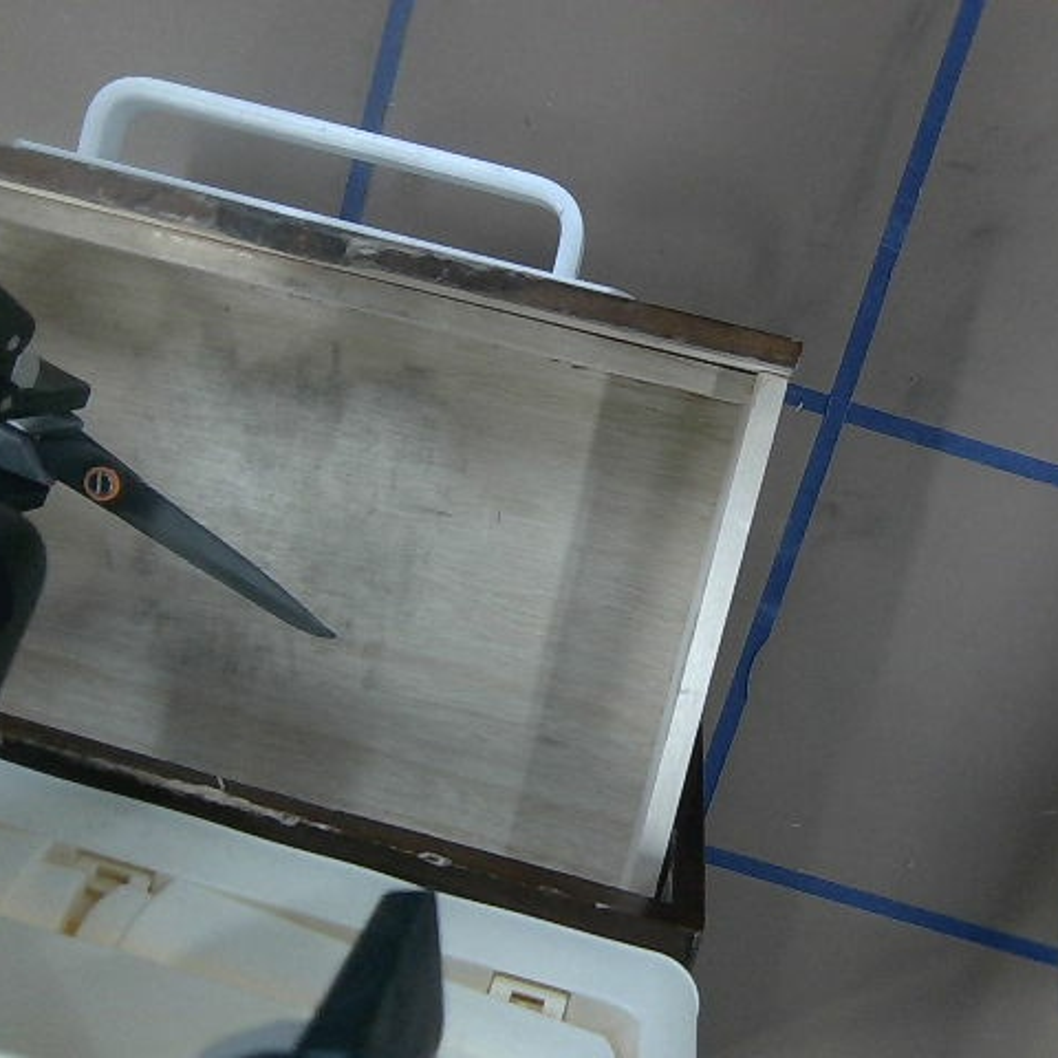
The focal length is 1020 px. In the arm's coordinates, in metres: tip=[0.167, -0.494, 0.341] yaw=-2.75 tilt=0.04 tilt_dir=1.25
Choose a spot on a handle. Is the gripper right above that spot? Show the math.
Handle: pixel (126, 98)
Spot straight below the gripper: (723, 637)
Offset right in the picture ≈ -0.188 m
Offset up in the picture ≈ 0.177 m
Picture right, in the arm's axes = (cos(yaw), sin(yaw)) = (cos(-2.75), sin(-2.75)) = (-0.924, -0.382)
Picture up, in the arm's axes = (-sin(yaw), cos(yaw)) = (0.382, -0.924)
Move = offset right × picture right + offset up × picture up = -0.188 × (-0.924, -0.382) + 0.177 × (0.382, -0.924) = (0.241, -0.092) m
New position = tip + move = (0.167, -0.494) + (0.241, -0.092) = (0.408, -0.586) m
Distance to move = √(0.241² + (-0.092)²) = 0.258 m
Lined up (within 0.02 m)? 0.258 ≥ 0.02, so no
